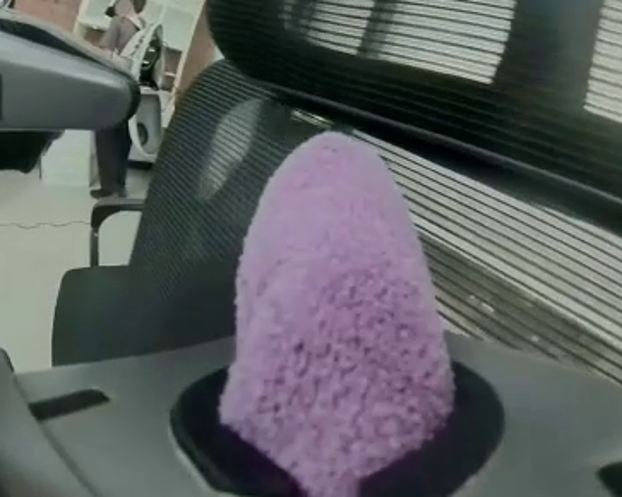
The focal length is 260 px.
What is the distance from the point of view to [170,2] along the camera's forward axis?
1.479 meters

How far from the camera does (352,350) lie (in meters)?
0.058

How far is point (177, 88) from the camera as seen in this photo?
6.788 feet

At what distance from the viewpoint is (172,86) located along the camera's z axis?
196.9cm

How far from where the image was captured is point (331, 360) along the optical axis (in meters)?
0.059

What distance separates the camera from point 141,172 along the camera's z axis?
2303mm
